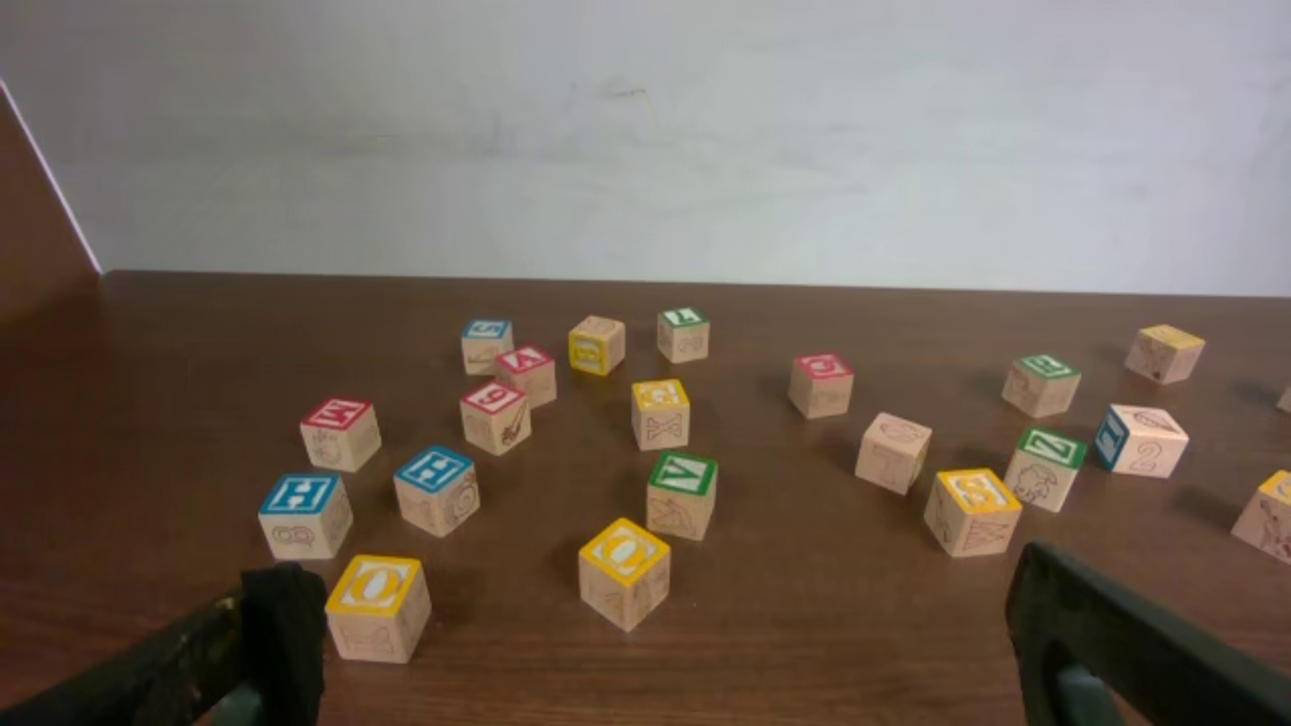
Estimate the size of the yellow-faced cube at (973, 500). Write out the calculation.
True size ≈ 4.3 cm
Edges: (973, 470), (973, 555)
Apparent size = 555 - 470 = 85 px
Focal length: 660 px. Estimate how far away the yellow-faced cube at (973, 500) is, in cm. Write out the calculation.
Distance from the camera = focal length · true size / apparent size = 660 · 4.3 / 85 = 33.4 cm
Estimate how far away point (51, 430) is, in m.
0.425
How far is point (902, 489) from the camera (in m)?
0.371
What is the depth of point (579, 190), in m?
0.597
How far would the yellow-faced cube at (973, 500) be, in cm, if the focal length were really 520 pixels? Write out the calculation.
Distance from the camera = focal length · true size / apparent size = 520 · 4.3 / 85 = 26.3 cm
